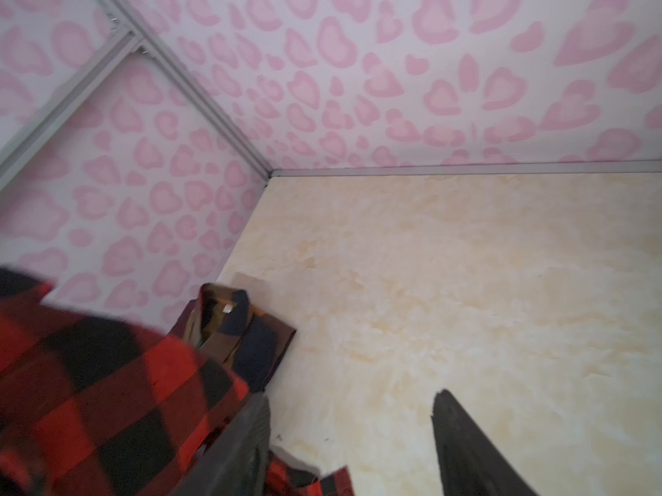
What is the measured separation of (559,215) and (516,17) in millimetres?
251

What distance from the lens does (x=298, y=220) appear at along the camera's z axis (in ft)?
2.199

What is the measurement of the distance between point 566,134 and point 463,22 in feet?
0.738

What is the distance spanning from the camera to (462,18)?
1.130ft

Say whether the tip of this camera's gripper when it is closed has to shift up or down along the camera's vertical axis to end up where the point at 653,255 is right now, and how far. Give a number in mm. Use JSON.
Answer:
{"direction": "up", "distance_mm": 43}

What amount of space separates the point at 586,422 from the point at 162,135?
867 mm

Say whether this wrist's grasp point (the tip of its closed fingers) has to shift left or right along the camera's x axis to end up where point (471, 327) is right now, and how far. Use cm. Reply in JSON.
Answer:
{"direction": "right", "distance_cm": 19.3}

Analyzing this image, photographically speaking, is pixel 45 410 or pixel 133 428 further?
pixel 133 428

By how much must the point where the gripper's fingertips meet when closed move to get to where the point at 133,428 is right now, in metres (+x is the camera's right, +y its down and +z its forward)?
(-0.126, 0.052, 0.084)

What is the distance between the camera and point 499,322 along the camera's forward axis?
364 millimetres

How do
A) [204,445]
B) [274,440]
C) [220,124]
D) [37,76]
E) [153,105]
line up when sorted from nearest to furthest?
[204,445] < [274,440] < [37,76] < [153,105] < [220,124]

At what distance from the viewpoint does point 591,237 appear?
13.96 inches

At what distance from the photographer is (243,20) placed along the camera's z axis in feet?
1.594

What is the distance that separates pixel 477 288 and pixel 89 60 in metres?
0.769

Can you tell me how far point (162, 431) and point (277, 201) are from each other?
23.94 inches

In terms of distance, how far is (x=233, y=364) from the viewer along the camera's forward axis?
1.687ft

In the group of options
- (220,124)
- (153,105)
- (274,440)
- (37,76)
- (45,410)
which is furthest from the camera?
(220,124)

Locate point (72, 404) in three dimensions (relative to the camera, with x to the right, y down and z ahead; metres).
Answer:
(-0.138, 0.078, 0.158)

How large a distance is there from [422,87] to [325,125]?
0.764ft

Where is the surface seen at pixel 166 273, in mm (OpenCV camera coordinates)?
(-399, 60, 711)

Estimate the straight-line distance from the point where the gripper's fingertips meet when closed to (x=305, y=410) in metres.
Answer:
0.401

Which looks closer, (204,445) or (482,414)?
(204,445)

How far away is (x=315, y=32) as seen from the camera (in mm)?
449

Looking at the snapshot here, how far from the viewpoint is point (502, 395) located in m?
0.327

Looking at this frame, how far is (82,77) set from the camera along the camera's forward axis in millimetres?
528

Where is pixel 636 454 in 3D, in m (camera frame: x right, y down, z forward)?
(0.303, 0.192, 0.254)

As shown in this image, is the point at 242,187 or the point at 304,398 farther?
the point at 242,187
